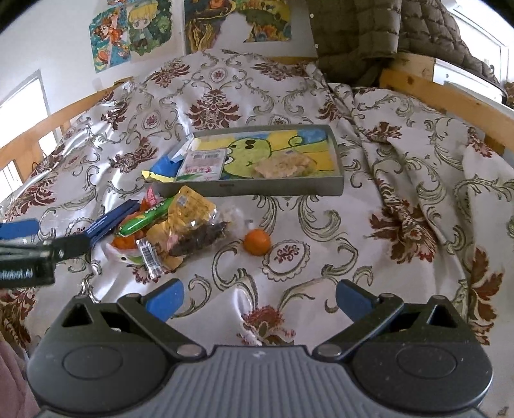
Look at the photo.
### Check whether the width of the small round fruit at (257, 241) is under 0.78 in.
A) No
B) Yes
A

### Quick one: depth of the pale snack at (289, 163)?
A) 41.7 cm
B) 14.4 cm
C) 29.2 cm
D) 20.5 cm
A

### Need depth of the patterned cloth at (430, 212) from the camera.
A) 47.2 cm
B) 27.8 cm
B

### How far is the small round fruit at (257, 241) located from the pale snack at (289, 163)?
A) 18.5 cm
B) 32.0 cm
A

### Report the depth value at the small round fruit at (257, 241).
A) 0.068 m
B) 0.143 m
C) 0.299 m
C

